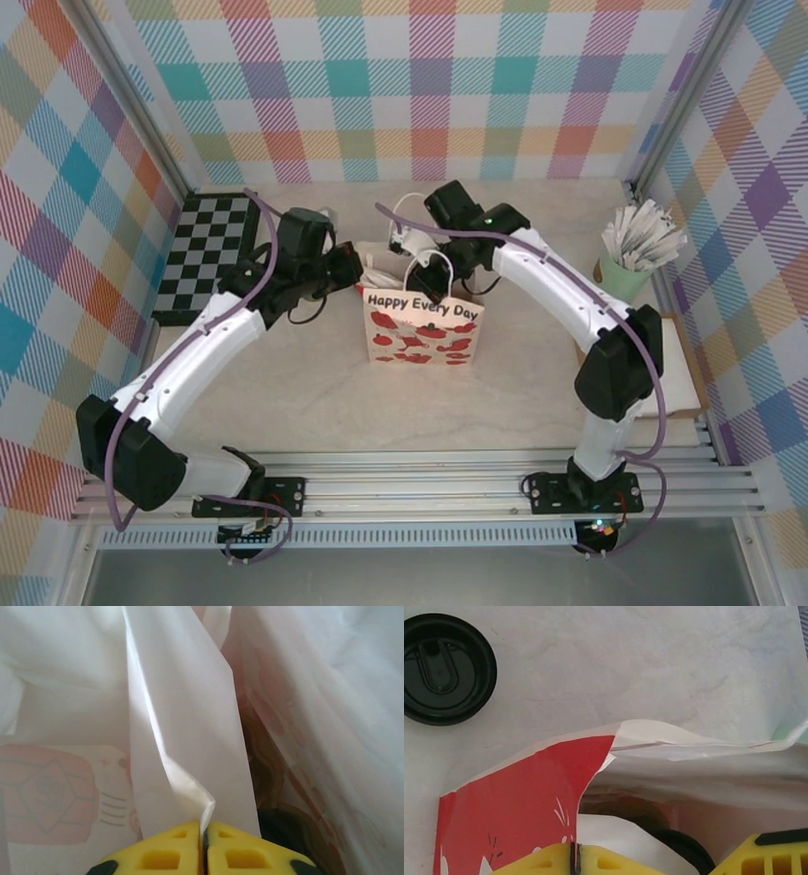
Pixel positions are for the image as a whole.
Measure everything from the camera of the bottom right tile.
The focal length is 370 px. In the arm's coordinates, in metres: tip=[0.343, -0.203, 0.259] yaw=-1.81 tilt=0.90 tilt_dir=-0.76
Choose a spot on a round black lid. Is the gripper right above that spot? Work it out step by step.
Round black lid: at (437, 668)
Going straight down, the gripper lands at: (415, 848)
Error right in the picture ≈ -0.002 m
Error up in the picture ≈ 0.145 m
Picture right, in the arm's axes = (cos(yaw), sin(yaw)) = (cos(-1.81), sin(-1.81)) = (-0.237, -0.972)
Picture up, in the arm's axes = (-sin(yaw), cos(yaw)) = (0.972, -0.237)
Move = error right × picture right + error up × picture up = -0.002 × (-0.237, -0.972) + 0.145 × (0.972, -0.237) = (0.141, -0.032) m
New position = tip + move = (0.343, -0.203) + (0.141, -0.032) = (0.484, -0.235) m
Distance to move = √(0.141² + (-0.032)²) = 0.145 m
Lined up (within 0.02 m)? 0.145 ≥ 0.02, so no
